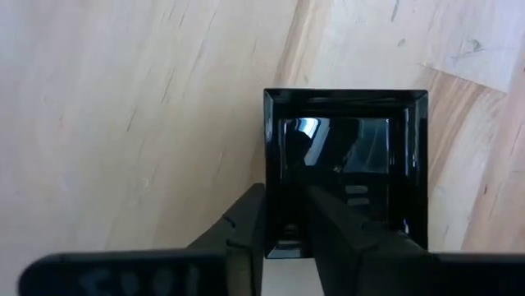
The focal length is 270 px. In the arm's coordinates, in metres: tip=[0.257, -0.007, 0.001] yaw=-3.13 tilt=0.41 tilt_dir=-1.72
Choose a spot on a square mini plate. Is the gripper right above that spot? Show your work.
Square mini plate: at (344, 156)
Going straight down, the gripper lands at: (289, 197)
Gap right in the image ~ 0.019 m
Gap up in the image ~ 0.016 m
Image right, in the arm's axes = (cos(yaw), sin(yaw)) = (cos(-3.13), sin(-3.13)) = (-1.000, -0.012)
Image up, in the arm's axes = (-sin(yaw), cos(yaw)) = (0.012, -1.000)
Move = gap right * image right + gap up * image up = 0.019 * (-1.000, -0.012) + 0.016 * (0.012, -1.000) = (-0.019, -0.016) m
New position = tip + move = (0.257, -0.007) + (-0.019, -0.016) = (0.238, -0.023) m
Length of the move = sqrt((-0.019)**2 + (-0.016)**2) = 0.025 m
Lined up (within 0.02 m)? 0.025 >= 0.02, so no
